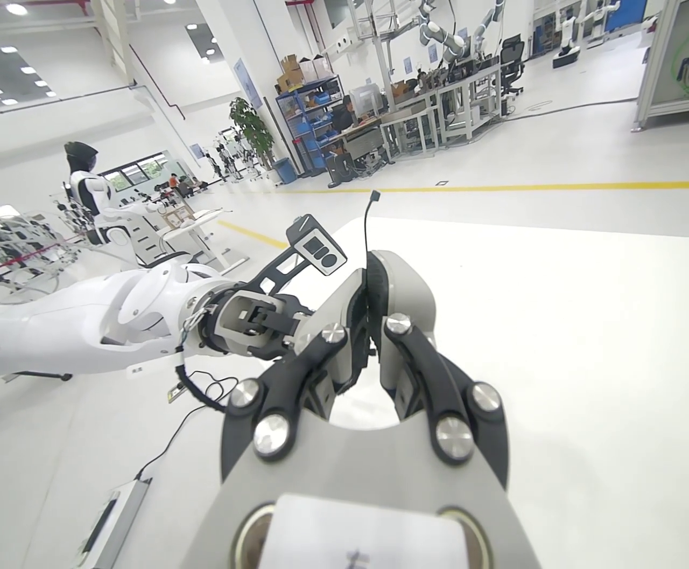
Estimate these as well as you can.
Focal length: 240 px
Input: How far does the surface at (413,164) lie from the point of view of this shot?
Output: About 3.6 metres.
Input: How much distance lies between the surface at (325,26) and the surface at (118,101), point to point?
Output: About 4.8 metres.
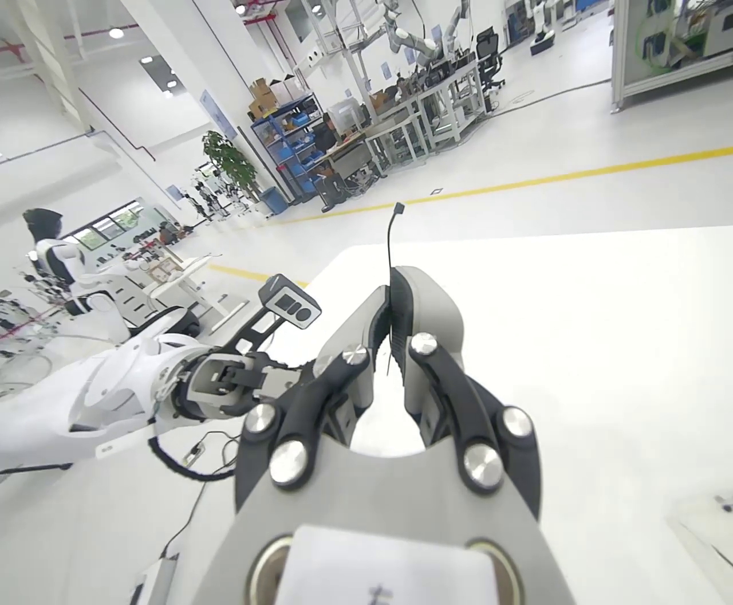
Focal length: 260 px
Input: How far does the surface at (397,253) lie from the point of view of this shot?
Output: About 0.8 metres.
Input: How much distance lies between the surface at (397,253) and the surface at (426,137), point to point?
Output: About 3.7 metres.
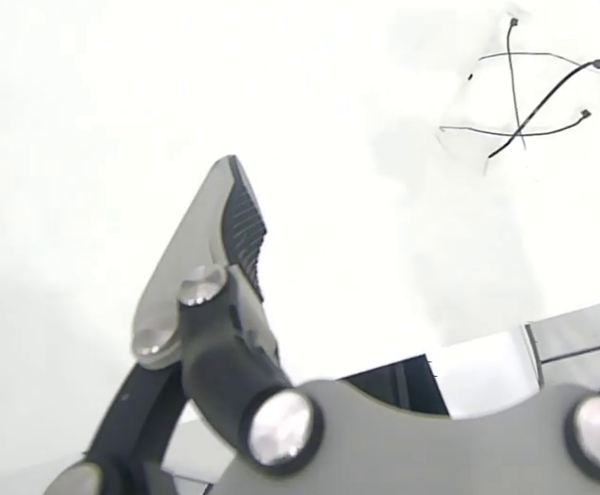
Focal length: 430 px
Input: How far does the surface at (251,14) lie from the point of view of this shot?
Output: About 0.3 metres.
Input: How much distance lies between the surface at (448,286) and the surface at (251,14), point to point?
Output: About 0.2 metres.
